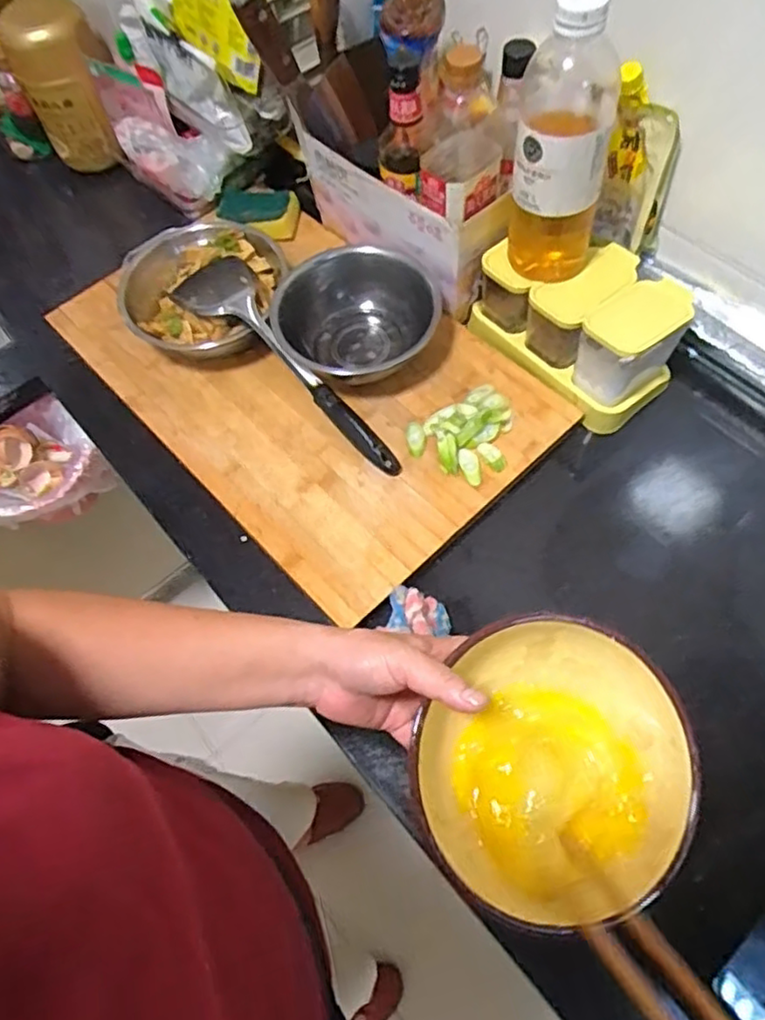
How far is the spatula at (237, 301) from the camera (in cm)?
69.5
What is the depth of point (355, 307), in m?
0.693
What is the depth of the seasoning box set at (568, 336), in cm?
69.3
